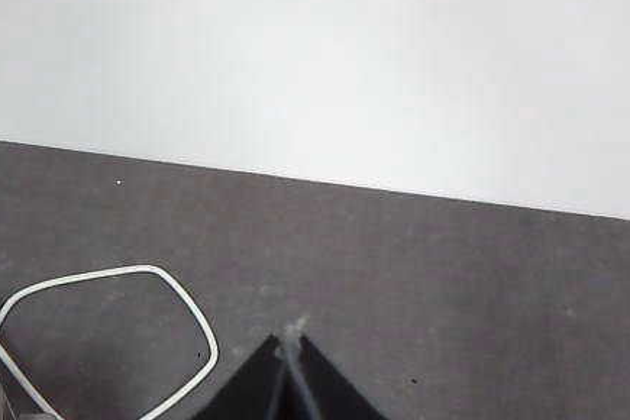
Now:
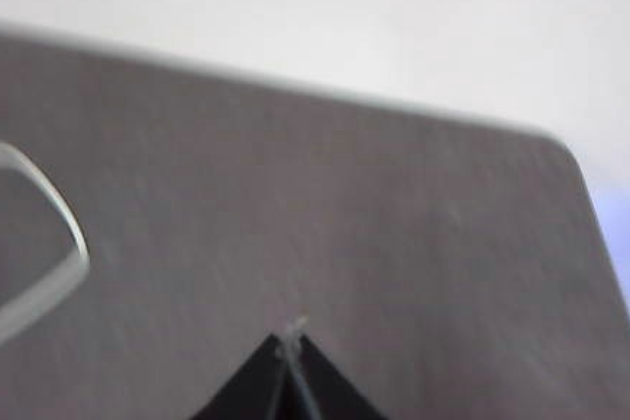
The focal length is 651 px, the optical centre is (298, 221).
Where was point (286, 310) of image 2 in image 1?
[402, 407]
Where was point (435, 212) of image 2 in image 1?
[545, 307]
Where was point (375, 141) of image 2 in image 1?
[481, 239]
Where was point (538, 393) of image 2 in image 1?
out of view
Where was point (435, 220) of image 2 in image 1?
[546, 316]
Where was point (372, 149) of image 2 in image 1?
[478, 247]
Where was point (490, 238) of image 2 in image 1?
[605, 332]
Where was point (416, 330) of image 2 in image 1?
out of view
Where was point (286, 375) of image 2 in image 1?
on the gripper
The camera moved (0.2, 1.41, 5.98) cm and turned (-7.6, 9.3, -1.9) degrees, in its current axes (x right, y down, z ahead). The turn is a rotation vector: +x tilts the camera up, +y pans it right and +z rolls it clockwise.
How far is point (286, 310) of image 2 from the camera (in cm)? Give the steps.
Same point in image 1: (402, 407)
Lens distortion: small
Without the rotation = (402, 407) rotated by (7.6, -9.3, 1.9) degrees = (289, 316)
Disparity in y = 316 - 310 = 6 px, too small to triangulate
Depth: about 63.8 cm
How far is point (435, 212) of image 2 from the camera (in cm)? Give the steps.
Same point in image 1: (545, 307)
Lens distortion: small
Without the rotation = (545, 307) rotated by (7.6, -9.3, 1.9) degrees = (427, 224)
Disparity in y = 224 - 212 = 12 px
Pixels from centre = 224 - 221 = 3 px
Depth = (focal length * move down - pixels from centre * move ahead) / disparity = (651 * 1.41 - 3 * 5.98) / 12 = (917.91 - 17.94) / 12 = 899.97 / 12 = 75.0 cm
